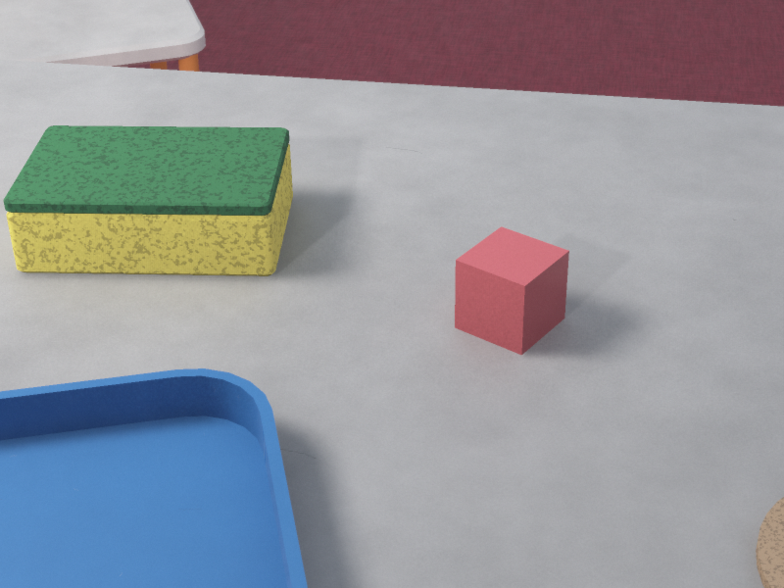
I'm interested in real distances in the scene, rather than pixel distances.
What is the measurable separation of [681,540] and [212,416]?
175 mm

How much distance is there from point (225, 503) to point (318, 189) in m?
0.230

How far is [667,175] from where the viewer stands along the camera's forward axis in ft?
2.162

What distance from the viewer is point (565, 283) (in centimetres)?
54.6

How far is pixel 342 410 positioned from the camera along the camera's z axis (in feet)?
1.661

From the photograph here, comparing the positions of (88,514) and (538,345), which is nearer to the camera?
(88,514)

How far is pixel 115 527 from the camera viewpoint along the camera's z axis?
449 millimetres

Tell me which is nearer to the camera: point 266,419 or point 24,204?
point 266,419

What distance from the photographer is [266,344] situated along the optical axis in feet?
1.782

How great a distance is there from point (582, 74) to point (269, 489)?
8.218ft

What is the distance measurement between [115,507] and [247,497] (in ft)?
0.147

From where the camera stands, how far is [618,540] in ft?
1.460

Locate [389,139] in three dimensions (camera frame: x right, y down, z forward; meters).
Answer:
(-0.001, -0.080, 0.697)

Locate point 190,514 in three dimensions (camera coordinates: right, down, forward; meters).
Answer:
(-0.068, 0.074, 0.455)

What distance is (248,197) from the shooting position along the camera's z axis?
57.0cm

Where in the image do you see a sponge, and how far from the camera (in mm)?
(152, 201), 569 mm

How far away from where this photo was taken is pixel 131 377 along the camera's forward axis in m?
0.489
